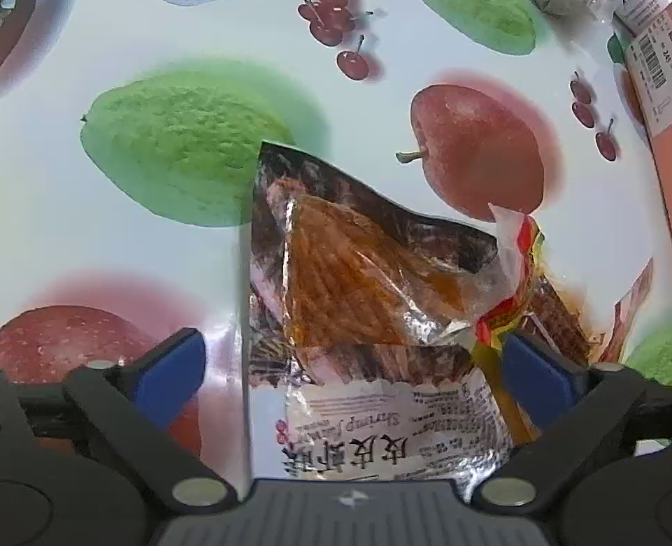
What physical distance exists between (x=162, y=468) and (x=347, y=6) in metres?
0.268

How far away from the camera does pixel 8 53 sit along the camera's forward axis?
0.625 feet

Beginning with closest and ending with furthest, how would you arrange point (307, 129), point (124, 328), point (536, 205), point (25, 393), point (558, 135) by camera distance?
point (25, 393), point (124, 328), point (307, 129), point (536, 205), point (558, 135)

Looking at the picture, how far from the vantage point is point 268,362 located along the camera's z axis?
0.599ft

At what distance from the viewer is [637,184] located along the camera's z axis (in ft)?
0.993

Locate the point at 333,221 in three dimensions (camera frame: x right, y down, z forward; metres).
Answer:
(-0.001, -0.018, 0.184)

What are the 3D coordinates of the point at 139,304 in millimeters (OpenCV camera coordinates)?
(-71, 12, 181)

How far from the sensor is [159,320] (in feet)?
0.594

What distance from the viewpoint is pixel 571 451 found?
0.070 meters

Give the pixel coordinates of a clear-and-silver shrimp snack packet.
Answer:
[357, 279]

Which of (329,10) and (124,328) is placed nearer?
(124,328)

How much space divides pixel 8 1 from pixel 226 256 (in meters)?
0.175

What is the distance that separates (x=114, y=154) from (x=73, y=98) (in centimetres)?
3.5

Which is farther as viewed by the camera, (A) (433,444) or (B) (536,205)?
(B) (536,205)

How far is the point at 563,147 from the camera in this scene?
0.287 metres

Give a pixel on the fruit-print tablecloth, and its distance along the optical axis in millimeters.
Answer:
(189,140), 209 millimeters

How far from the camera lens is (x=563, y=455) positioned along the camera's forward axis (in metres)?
0.070

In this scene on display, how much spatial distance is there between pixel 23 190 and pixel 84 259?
0.039 metres

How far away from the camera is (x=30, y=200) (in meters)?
0.177
